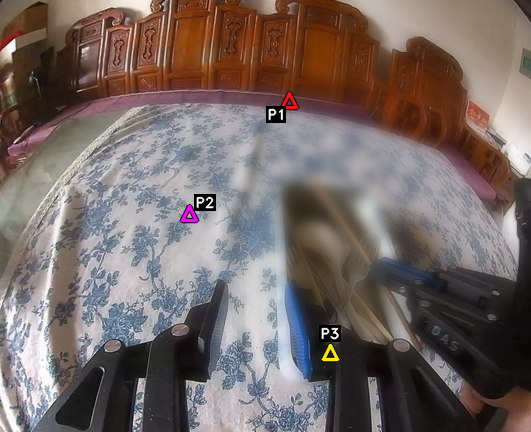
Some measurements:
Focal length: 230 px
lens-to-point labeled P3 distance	7.0 centimetres
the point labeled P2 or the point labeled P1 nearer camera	the point labeled P2
